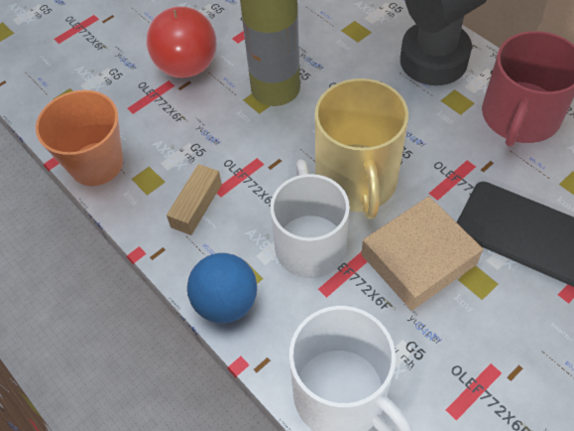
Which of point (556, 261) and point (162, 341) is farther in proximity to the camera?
point (162, 341)

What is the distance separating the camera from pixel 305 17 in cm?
89.2

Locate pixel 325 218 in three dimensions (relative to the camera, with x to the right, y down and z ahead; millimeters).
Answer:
(41, 4, 724)

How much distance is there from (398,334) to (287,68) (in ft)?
1.037

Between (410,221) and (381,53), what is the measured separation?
0.266 meters

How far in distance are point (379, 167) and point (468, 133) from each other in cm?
16.7

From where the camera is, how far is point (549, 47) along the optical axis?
2.491 feet

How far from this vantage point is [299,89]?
82.6 centimetres

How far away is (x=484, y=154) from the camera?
2.512 feet

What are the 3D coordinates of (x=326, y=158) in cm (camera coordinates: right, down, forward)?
(3.9, -5.6, 67.9)

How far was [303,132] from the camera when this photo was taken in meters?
0.792

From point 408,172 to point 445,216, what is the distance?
8.8cm

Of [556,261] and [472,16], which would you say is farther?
[472,16]

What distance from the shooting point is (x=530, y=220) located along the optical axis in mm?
709

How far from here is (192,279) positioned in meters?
0.635

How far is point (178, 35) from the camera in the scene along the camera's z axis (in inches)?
30.79

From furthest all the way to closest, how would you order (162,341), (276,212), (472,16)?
(162,341)
(472,16)
(276,212)
